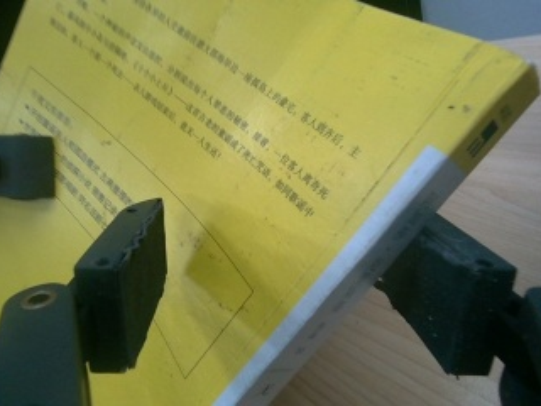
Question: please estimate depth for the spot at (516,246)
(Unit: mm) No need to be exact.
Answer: 210

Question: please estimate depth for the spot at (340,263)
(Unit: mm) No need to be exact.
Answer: 90

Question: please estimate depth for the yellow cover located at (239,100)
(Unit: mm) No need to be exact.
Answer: 106

